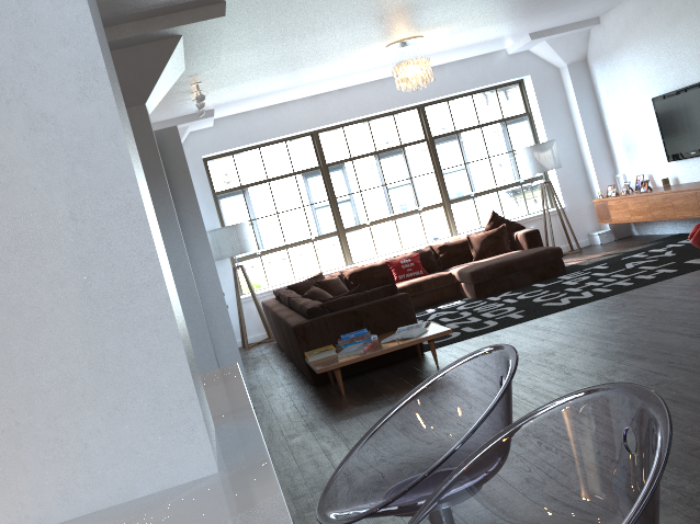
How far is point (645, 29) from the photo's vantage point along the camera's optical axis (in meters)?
11.5

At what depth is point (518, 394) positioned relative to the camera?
6.02 metres

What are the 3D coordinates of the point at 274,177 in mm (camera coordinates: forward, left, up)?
(13387, 1025, 1168)

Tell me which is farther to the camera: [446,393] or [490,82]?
[490,82]

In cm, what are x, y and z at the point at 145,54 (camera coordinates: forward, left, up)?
(706, 147, 150)

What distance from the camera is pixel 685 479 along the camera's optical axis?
12.5ft

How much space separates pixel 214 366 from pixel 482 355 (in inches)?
218

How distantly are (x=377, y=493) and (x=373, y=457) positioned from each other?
151 mm

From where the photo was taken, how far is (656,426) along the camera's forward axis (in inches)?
50.9

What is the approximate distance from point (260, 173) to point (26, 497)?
36.9 feet

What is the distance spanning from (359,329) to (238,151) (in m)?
5.60

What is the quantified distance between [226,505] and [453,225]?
1187cm

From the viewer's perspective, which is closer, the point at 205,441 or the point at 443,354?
the point at 205,441

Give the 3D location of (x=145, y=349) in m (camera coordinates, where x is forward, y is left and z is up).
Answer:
(2.30, 0.47, -0.20)

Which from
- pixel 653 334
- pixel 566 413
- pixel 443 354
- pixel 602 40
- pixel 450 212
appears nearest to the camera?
pixel 566 413

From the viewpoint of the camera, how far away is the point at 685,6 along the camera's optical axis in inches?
414

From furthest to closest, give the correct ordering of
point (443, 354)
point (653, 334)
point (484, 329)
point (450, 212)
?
point (450, 212) > point (484, 329) > point (443, 354) > point (653, 334)

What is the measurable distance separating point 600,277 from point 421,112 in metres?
4.53

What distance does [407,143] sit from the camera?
13662 millimetres

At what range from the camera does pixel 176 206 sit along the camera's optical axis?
806 centimetres

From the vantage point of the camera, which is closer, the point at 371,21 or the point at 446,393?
the point at 446,393

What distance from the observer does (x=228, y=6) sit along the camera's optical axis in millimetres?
6890

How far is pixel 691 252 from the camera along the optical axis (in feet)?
33.0
